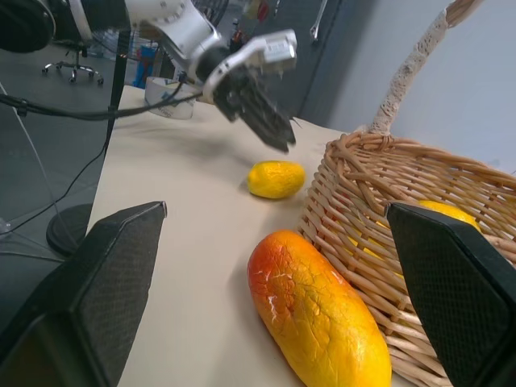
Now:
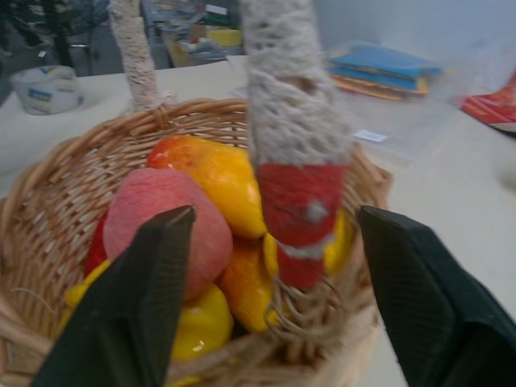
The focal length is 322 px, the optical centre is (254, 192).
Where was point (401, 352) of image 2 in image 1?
on the gripper
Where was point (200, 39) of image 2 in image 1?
hidden
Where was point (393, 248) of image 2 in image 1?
on the gripper
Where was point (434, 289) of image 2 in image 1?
on the gripper
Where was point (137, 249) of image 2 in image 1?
on the gripper
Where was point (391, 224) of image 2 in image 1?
on the gripper
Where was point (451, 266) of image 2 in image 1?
on the gripper
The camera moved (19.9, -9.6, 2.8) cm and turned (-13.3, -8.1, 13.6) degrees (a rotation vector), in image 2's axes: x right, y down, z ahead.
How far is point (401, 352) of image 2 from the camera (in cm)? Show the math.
Match in image 1: it moves with the camera, so can't triangulate
Depth by eye ≈ 7.3 cm
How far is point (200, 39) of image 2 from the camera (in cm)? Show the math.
Match in image 1: hidden, so can't triangulate
Depth by eye ≈ 112.5 cm
